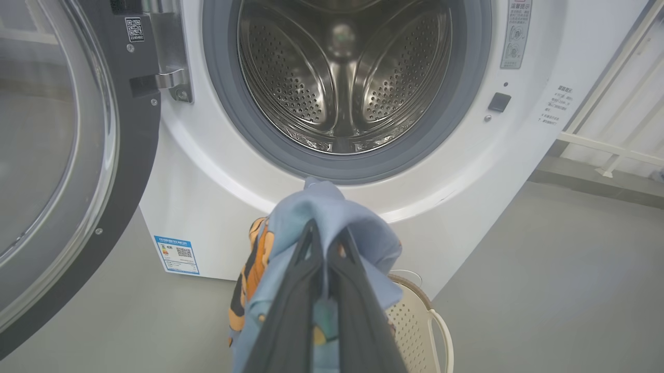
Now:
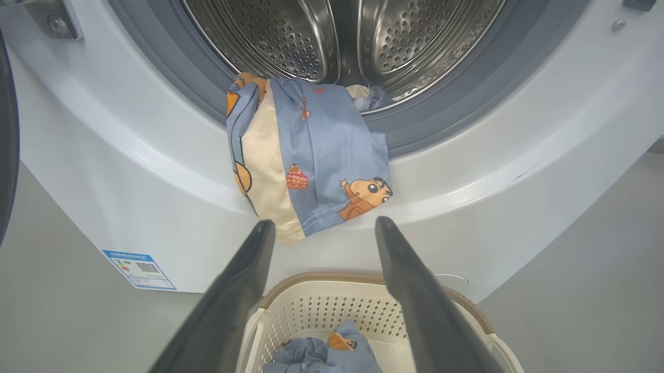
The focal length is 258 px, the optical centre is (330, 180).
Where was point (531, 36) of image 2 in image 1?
[439, 123]
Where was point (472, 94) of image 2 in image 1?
[411, 149]
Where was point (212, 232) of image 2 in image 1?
[242, 226]
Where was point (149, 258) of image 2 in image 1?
[189, 244]
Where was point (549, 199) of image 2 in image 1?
[465, 216]
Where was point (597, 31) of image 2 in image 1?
[476, 121]
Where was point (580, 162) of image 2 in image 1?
[479, 192]
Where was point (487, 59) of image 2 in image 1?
[419, 130]
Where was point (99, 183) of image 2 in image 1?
[175, 186]
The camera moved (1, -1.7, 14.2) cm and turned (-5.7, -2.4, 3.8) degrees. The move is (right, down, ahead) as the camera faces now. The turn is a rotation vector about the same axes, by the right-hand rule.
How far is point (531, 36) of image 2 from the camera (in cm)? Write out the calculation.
In image 1: (439, 123)
Lens distortion: too large to triangulate
Depth by eye ≈ 16.3 cm
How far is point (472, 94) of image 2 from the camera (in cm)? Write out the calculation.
In image 1: (411, 149)
Lens distortion: small
Corrected for the turn = (411, 149) rotated by (5.7, 2.4, -3.8) degrees = (421, 116)
Shift in x = 421 - 472 = -51 px
Pixels from centre = 421 - 330 = 91 px
Depth = (focal length * move right - pixels from centre * move ahead) / shift = (258 * 1 - 91 * 14.2) / (-51) = (258 - 1292.2) / (-51) = -1034.2 / (-51) = 20.3 cm
